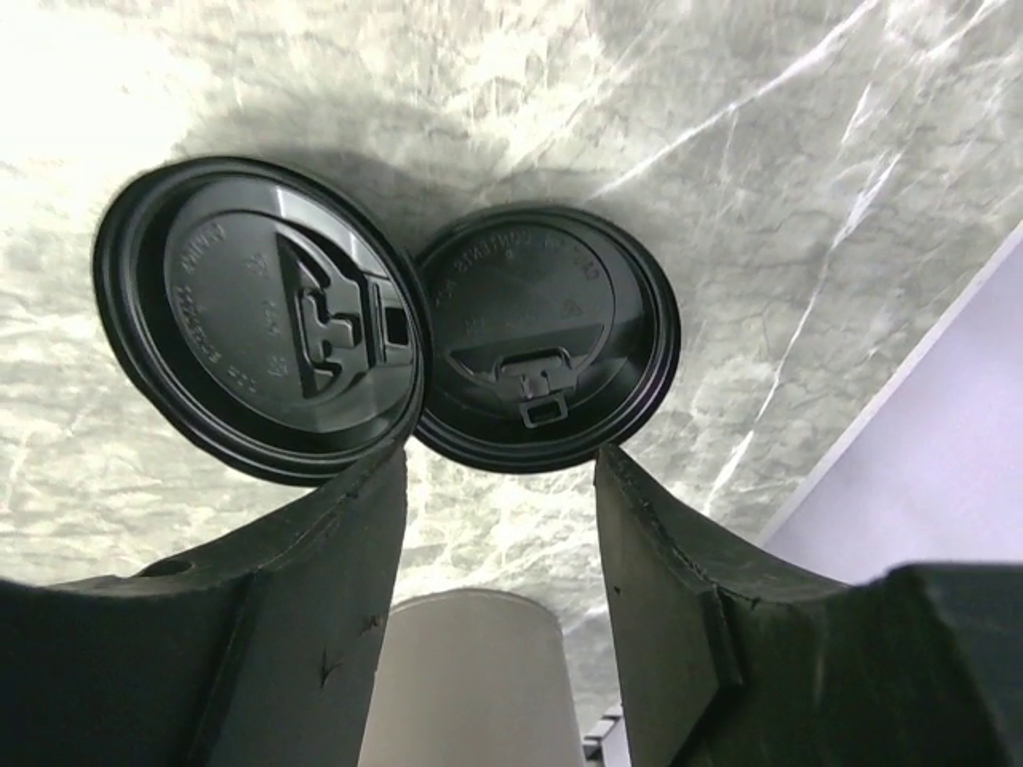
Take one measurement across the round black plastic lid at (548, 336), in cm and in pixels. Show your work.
Actual size ≈ 8.6 cm
Edge pixels: (547, 470), (549, 207)
Apparent size = sqrt((549 - 547)^2 + (470 - 207)^2) = 263 px
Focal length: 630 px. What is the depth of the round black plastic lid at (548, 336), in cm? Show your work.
Depth = focal length * actual size / apparent size = 630 * 8.6 / 263 = 20.6 cm
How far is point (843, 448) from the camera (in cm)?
26.1
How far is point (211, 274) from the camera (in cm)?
16.8
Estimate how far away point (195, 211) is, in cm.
15.7
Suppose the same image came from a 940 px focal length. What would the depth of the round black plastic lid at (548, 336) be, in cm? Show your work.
Depth = focal length * actual size / apparent size = 940 * 8.6 / 263 = 30.7 cm
